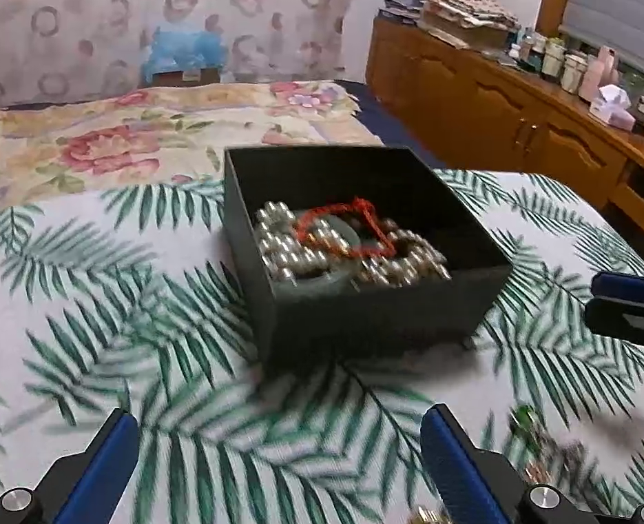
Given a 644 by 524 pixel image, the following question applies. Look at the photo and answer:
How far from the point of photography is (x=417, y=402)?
200mm

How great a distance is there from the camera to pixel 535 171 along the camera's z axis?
133.1 cm

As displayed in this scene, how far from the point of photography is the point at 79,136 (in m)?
0.99

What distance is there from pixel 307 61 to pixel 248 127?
1.12 m

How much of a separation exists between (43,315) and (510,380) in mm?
268

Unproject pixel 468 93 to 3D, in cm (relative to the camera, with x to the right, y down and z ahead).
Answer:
(60.3, -68.8, 155.9)

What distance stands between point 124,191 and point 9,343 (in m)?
0.15

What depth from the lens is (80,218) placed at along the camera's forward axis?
0.870 feet

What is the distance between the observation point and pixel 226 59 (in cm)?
186.2

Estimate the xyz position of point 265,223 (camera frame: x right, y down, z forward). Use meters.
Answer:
(-0.033, -0.023, 0.252)

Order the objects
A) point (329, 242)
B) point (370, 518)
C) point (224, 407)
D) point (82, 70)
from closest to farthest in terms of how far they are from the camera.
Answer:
1. point (370, 518)
2. point (224, 407)
3. point (329, 242)
4. point (82, 70)

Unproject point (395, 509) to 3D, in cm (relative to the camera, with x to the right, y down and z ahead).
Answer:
(3.4, 10.4, 15.7)

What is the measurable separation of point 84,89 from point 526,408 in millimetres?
2099

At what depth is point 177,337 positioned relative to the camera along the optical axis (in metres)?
0.21

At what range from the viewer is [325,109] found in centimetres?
129.9

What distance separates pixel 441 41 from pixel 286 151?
175.1 cm

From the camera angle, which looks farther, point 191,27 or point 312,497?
point 191,27

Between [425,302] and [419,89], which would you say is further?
[419,89]

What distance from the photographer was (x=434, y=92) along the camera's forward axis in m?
1.75

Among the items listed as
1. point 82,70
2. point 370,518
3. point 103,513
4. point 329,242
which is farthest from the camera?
point 82,70

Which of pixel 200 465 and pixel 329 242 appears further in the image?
pixel 329 242

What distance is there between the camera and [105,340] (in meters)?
0.20

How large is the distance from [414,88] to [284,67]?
64.6cm
